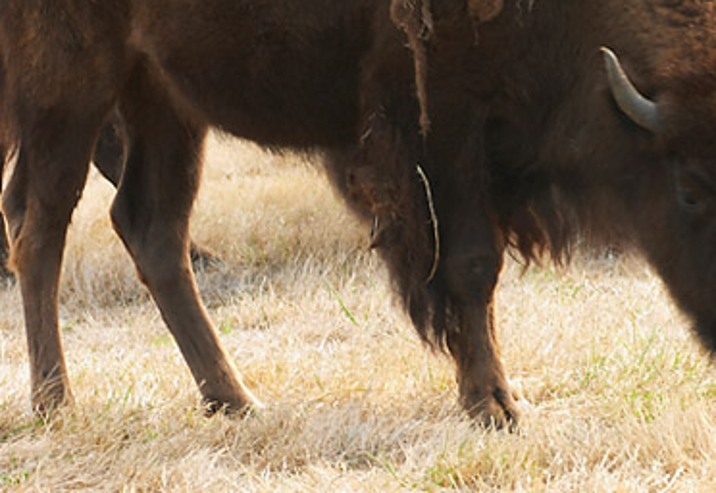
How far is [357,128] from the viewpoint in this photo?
9.37m

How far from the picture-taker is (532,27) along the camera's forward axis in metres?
8.79

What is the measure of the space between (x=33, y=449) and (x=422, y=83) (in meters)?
1.52

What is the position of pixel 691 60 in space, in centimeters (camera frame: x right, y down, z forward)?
(88, -49, 835)

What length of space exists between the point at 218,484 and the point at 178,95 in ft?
5.59

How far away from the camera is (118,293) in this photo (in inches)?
524

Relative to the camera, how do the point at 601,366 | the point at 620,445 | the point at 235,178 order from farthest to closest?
the point at 235,178 > the point at 601,366 > the point at 620,445

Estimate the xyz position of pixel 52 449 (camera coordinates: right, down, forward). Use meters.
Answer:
(-0.87, 0.58, 9.09)

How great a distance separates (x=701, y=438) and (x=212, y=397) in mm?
1951

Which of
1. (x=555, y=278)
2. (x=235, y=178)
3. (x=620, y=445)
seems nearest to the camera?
(x=620, y=445)

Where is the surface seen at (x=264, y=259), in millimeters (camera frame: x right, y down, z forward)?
(-416, 56, 14180)

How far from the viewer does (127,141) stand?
10606mm

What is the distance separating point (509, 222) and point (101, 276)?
4.56 meters

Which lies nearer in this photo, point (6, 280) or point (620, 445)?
point (620, 445)

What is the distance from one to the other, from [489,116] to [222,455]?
3.96 feet

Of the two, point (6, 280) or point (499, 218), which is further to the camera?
point (6, 280)

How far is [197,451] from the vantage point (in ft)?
29.0

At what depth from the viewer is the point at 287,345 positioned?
11.3 metres

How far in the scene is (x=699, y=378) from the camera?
31.7ft

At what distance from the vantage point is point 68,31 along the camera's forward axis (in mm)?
9655

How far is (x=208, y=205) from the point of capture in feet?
51.9

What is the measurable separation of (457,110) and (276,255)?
5338 mm
